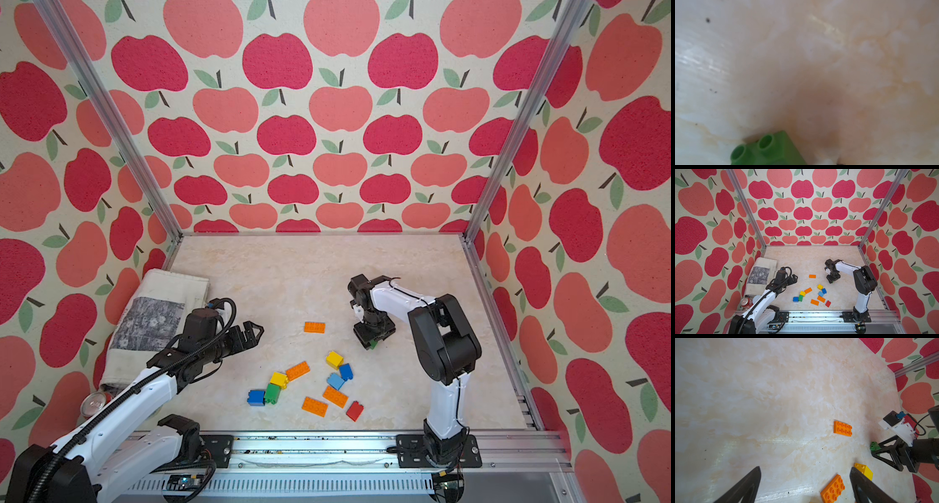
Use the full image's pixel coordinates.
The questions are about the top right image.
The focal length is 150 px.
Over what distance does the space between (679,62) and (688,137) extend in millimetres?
42

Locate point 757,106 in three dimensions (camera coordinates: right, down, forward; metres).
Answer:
(-0.025, 0.011, 0.071)

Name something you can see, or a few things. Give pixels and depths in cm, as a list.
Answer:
- marbled table (899,53): 7.0 cm

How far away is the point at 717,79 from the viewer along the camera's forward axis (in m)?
0.062

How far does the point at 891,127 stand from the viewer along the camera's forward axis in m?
0.092

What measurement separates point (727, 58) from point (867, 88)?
0.065 metres

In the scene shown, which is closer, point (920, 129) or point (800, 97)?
point (800, 97)

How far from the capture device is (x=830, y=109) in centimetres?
7.9

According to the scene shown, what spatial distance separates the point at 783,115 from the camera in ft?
0.249

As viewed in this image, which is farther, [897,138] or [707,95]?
[897,138]

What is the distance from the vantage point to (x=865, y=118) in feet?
0.281

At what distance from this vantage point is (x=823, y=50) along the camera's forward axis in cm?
6.4

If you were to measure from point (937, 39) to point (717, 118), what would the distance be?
4.15 inches

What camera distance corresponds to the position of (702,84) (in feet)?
0.201

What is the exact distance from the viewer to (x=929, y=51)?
0.072 meters

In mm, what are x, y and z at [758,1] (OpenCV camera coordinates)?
(-17, -26, 52)

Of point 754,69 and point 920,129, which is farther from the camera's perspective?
point 920,129

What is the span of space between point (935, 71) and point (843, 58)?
0.150 ft
